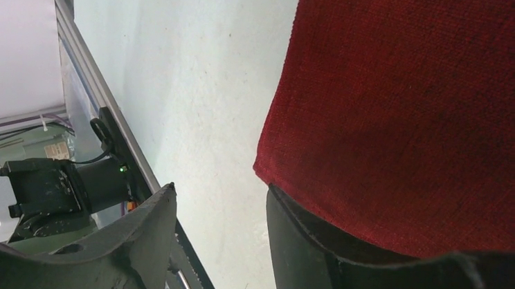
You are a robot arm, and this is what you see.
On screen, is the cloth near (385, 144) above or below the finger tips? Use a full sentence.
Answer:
The cloth near (385, 144) appears above the finger tips in the picture.
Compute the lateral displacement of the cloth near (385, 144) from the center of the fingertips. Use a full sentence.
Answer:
Seen from the wrist camera, the cloth is offset from the fingertips by 65 mm to the right.
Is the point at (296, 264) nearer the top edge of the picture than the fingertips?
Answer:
No.
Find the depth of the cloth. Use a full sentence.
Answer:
The cloth has a depth from the camera of 116 mm.
